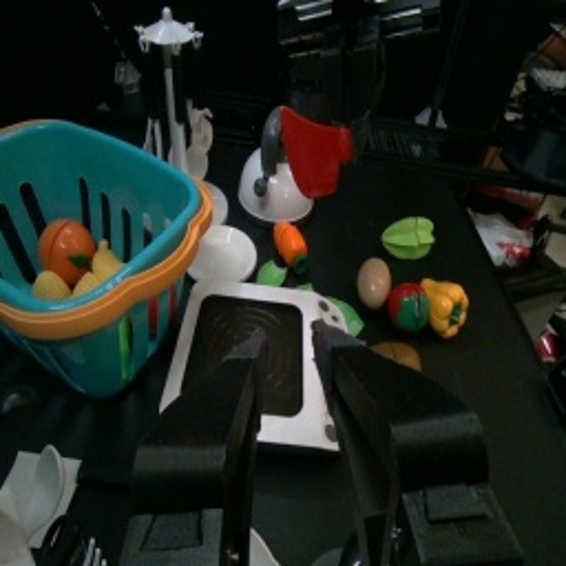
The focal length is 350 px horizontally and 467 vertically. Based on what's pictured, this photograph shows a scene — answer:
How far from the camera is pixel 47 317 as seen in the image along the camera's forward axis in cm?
24.0
